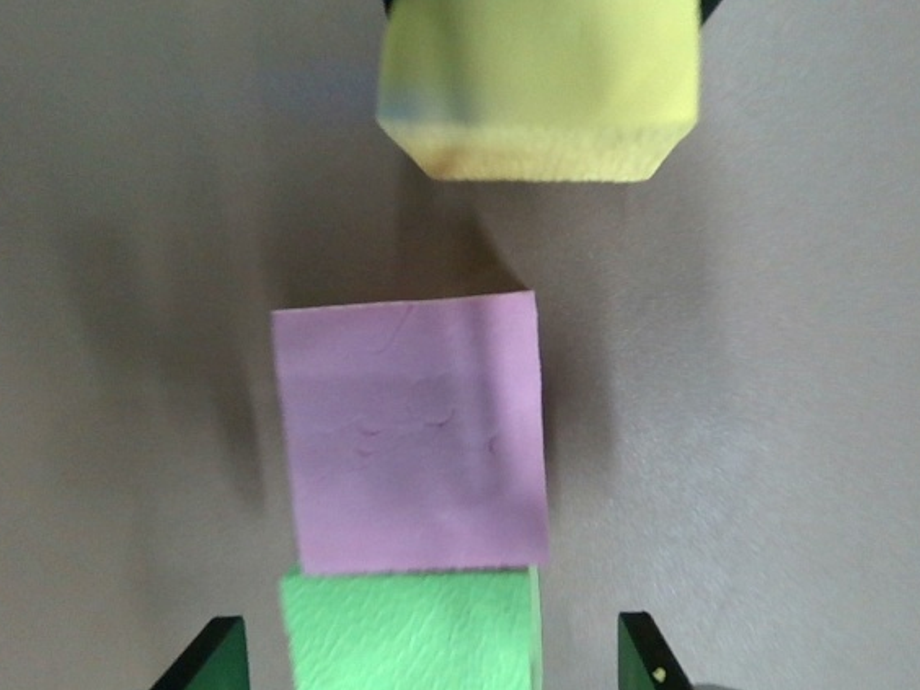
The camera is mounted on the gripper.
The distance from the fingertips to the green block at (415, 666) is two centimetres.
